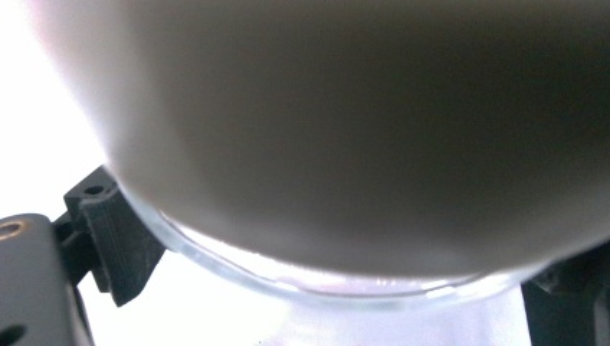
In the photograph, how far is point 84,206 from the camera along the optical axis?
0.225ft

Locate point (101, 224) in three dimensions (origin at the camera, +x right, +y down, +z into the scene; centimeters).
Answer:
(-4.6, 1.1, 7.0)

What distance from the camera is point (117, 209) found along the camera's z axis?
0.072m

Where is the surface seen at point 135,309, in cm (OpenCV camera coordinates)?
(-9.6, 7.7, 17.6)

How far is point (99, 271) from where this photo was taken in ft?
0.249

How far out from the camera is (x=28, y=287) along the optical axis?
55 mm

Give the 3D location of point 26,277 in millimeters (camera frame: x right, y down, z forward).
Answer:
(-51, 19, 57)

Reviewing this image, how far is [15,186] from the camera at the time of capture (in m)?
0.205

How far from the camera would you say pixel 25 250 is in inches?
2.46

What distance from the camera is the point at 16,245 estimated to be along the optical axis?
6.3 cm

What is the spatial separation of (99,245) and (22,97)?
26.7cm

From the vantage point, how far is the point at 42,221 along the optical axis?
2.75 inches

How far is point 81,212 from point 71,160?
0.616 feet

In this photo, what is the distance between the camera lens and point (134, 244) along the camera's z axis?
0.076 metres
